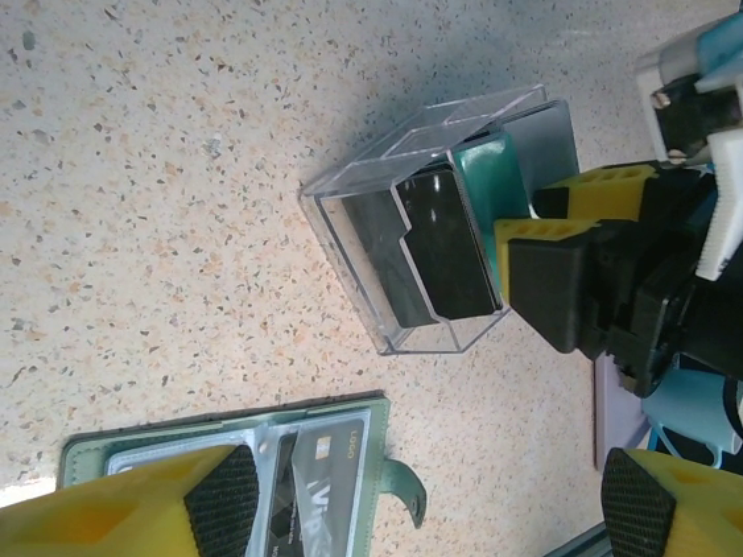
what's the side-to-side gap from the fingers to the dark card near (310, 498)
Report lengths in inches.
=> Left by 2.3 inches
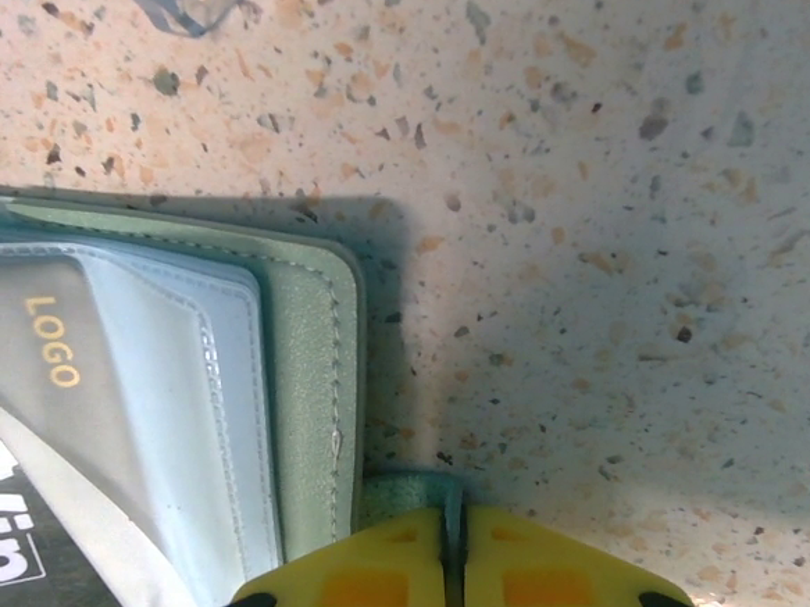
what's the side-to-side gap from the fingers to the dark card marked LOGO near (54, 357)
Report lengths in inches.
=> Left by 2.5 inches
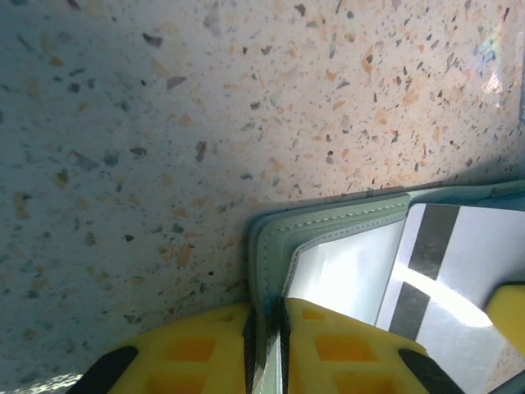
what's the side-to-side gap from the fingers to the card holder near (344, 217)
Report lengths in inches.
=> Right by 0.9 inches
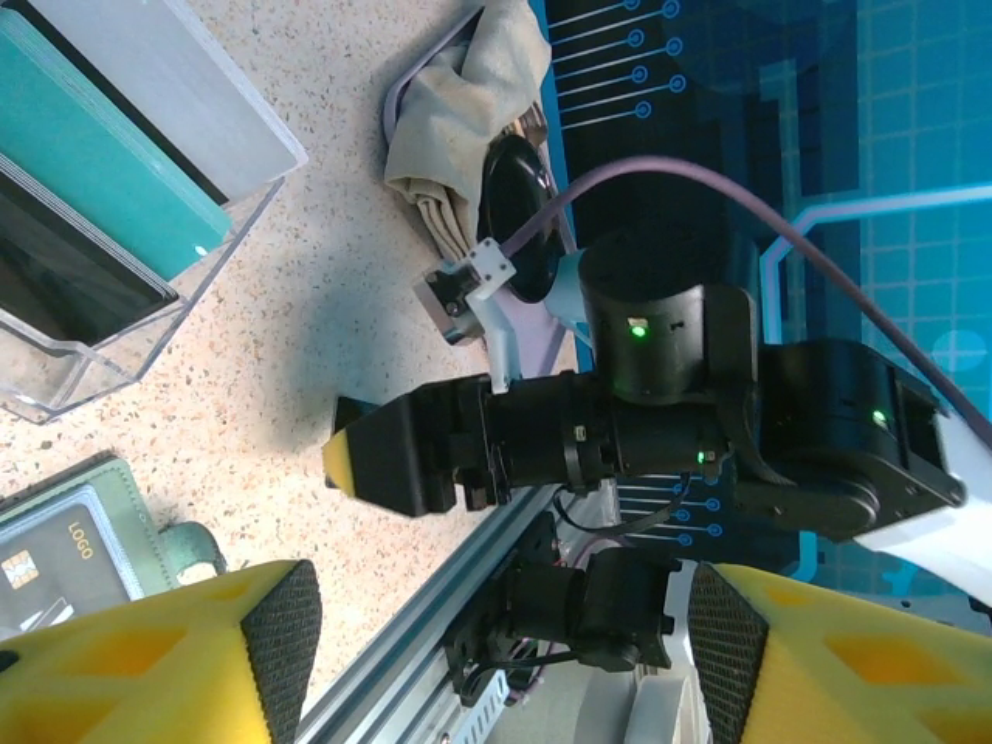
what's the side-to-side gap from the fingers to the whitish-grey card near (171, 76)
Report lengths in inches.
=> Left by 4.5 inches
